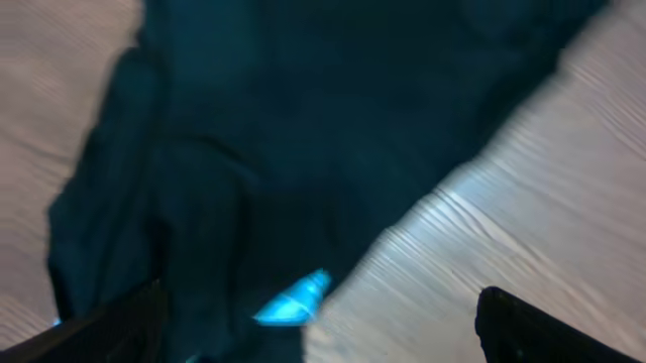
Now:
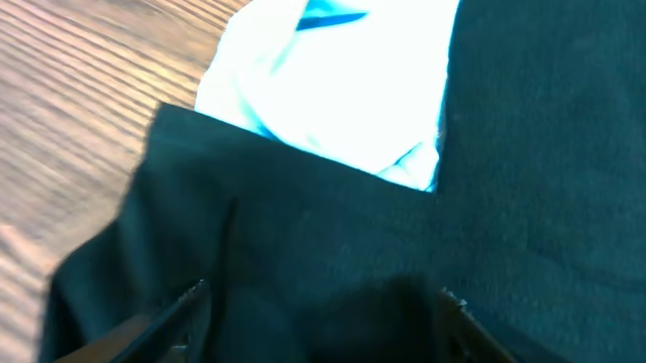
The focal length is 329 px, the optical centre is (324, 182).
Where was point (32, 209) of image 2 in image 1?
out of view
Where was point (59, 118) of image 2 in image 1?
out of view
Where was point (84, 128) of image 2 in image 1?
out of view
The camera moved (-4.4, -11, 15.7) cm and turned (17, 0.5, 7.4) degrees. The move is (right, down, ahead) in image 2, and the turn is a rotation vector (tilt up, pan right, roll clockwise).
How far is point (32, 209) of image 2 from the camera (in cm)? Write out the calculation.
Same point in image 1: out of view, so can't triangulate
Depth ≈ 13.9 cm
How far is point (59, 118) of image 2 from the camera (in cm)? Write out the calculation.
Same point in image 1: out of view, so can't triangulate
Depth ≈ 15.0 cm
